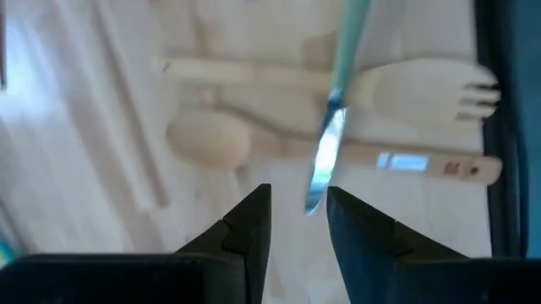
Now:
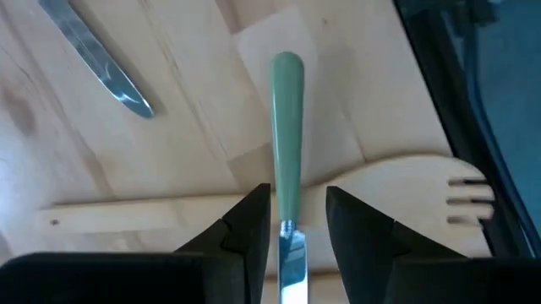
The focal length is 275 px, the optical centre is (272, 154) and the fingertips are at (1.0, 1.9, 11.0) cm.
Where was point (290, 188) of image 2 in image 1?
[346, 66]
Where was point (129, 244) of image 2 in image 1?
[212, 96]
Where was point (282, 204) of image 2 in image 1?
[337, 78]
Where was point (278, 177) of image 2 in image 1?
[337, 56]
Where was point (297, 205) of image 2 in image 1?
[347, 81]
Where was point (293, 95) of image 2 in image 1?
out of view
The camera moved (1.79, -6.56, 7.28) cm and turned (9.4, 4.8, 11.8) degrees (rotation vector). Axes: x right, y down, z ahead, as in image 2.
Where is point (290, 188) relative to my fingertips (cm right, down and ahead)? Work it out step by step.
Same point in image 1: (346, 66)
Lens distortion: small
With the camera's turn undone = (346, 66) rotated by (-9.4, -4.8, -11.8) degrees = (306, 104)
Shift in y = 104 - 188 = -84 px
Pixels from centre = 104 - 154 = -50 px
Depth = (focal length × move down - pixels from centre × move ahead) / shift = (275 × (-6.56) - (-50) × 7.28) / (-84) = (-1804 - (-364)) / (-84) = -1440 / (-84) = 17.1 cm
Right of the camera = (x - centre x) × depth / focal length = (290 - 272) × 17.1 / 275 = 1.1 cm
Down from the camera = (y - centre y) × depth / focal length = (188 - 154) × 17.1 / 275 = 2.1 cm
From the fingertips = (right, down, depth) - fingertips = (1.1, 2.1, 17.1) - (1.0, 1.9, 11.0) = (0.1, 0.2, 6.1) cm
Is that point where the fingertips would close? no
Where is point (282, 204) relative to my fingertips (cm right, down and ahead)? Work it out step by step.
Same point in image 1: (337, 78)
Lens distortion: small
With the camera's turn undone = (337, 78) rotated by (-9.4, -4.8, -11.8) degrees = (300, 117)
Shift in y = 117 - 204 = -87 px
Pixels from centre = 117 - 154 = -37 px
Depth = (focal length × move down - pixels from centre × move ahead) / shift = (275 × (-6.56) - (-37) × 7.28) / (-87) = (-1804 - (-269.36)) / (-87) = -1534.64 / (-87) = 17.6 cm
Right of the camera = (x - centre x) × depth / focal length = (282 - 272) × 17.6 / 275 = 0.6 cm
Down from the camera = (y - centre y) × depth / focal length = (204 - 154) × 17.6 / 275 = 3.2 cm
From the fingertips = (right, down, depth) - fingertips = (0.6, 3.2, 17.6) - (1.0, 1.9, 11.0) = (-0.4, 1.3, 6.6) cm
Is that point where the fingertips would close? no
